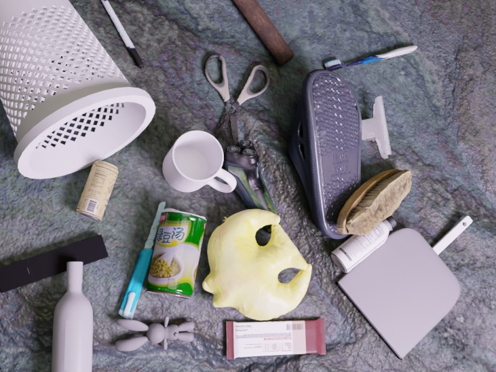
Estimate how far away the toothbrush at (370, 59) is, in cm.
108.4
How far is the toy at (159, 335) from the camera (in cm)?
88.7
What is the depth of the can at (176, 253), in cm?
89.6
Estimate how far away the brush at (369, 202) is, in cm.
98.9
